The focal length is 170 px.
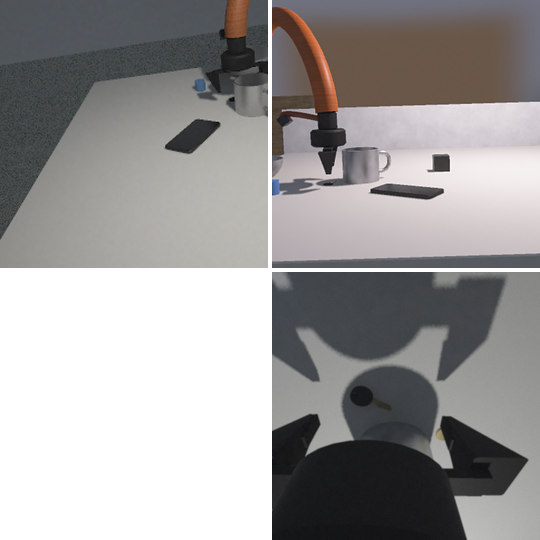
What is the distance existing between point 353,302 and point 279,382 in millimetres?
101

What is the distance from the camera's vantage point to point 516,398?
0.600 ft

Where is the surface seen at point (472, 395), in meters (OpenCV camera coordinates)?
(0.065, -0.010, 0.176)

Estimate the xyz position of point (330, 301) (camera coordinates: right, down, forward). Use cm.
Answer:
(-5.6, -7.6, 11.8)

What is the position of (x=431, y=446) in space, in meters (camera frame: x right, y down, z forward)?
(0.030, 0.051, 0.216)

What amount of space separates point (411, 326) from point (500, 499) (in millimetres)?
319

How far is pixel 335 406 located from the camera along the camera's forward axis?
170mm

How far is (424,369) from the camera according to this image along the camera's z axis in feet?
0.510

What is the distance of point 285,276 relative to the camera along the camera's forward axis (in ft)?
0.349

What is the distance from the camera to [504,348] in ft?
0.496

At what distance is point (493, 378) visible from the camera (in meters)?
0.167

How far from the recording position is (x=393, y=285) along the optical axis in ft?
0.383

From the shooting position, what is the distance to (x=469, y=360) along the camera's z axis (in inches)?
6.07

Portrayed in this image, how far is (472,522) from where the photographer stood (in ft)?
1.171
